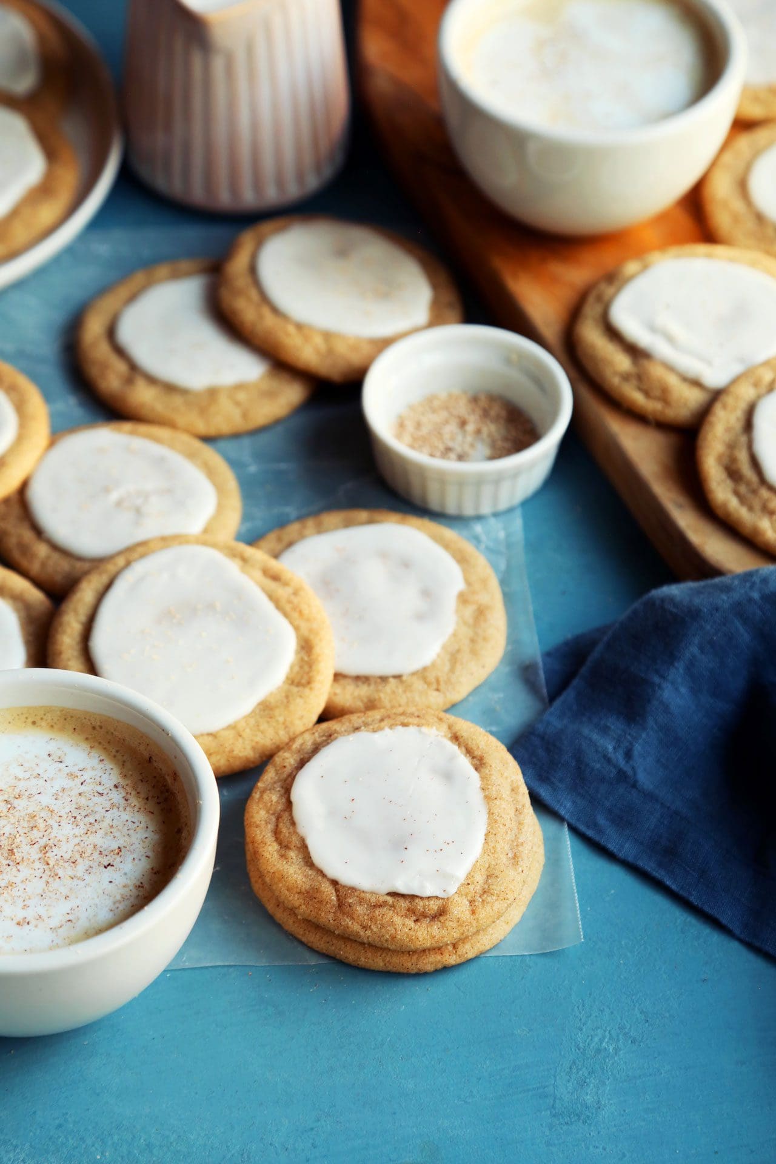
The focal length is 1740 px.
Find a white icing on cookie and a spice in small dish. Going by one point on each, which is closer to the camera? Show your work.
White icing on cookie: pixel (191, 637), depth ≈ 53.2 cm
Spice in small dish: pixel (465, 426), depth ≈ 60.2 cm
Depths: 53.2 < 60.2
Closer: white icing on cookie
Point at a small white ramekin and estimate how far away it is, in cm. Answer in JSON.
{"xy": [467, 375], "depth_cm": 61.4}
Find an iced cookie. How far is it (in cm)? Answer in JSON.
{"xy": [394, 839], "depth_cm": 48.9}
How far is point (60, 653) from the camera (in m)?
0.53
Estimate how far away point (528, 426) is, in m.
0.60
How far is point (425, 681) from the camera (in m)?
0.54
